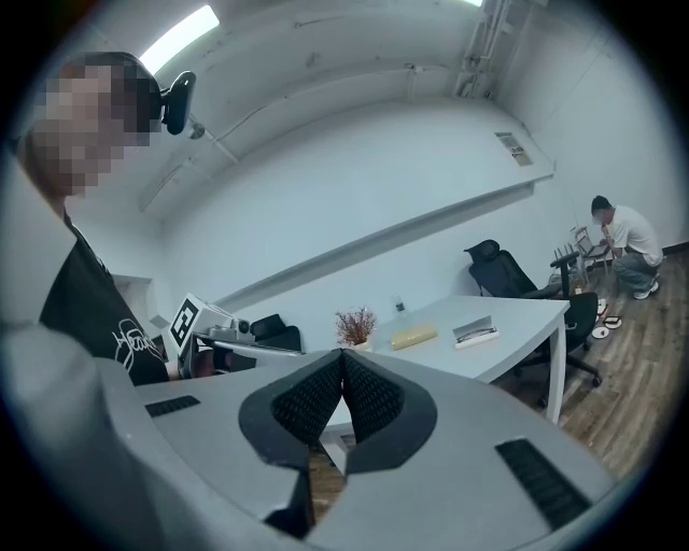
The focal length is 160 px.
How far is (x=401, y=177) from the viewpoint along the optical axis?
1.289 metres

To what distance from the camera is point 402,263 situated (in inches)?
53.58

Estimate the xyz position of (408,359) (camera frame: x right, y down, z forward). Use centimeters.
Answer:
(26.4, 36.2, 60.0)

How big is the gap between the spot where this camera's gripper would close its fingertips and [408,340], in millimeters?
742

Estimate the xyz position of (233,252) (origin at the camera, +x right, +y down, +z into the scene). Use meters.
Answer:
(-1.094, -0.197, 1.412)

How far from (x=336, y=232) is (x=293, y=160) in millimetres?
953

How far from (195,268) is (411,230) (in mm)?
2319

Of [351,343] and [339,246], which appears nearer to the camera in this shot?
[351,343]

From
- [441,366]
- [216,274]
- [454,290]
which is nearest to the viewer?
[441,366]

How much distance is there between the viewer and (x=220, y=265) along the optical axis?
1.420 m

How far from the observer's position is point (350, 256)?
4.647 ft

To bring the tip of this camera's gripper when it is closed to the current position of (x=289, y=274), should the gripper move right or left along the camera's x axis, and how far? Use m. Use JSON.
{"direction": "left", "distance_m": 0.508}

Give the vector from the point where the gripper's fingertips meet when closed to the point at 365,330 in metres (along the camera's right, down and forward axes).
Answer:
(0.115, 0.250, 0.705)

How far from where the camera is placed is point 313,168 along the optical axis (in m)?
1.398

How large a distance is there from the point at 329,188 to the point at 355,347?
1273 mm

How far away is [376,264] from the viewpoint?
1385 mm

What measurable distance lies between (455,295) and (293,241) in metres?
1.447

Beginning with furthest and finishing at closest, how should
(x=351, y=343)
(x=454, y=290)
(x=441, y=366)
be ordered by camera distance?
(x=454, y=290), (x=351, y=343), (x=441, y=366)

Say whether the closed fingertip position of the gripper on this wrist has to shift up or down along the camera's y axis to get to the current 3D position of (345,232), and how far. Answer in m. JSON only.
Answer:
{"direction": "up", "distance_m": 0.372}

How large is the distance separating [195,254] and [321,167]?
170.0 cm

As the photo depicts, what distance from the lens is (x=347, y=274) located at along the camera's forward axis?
1.406 meters

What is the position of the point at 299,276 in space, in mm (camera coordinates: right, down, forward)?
(-408, 33, 1452)

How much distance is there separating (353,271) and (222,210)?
158.9cm

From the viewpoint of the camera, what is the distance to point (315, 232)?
1.323 m

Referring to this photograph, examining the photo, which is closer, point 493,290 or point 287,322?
point 493,290

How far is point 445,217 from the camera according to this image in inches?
53.16
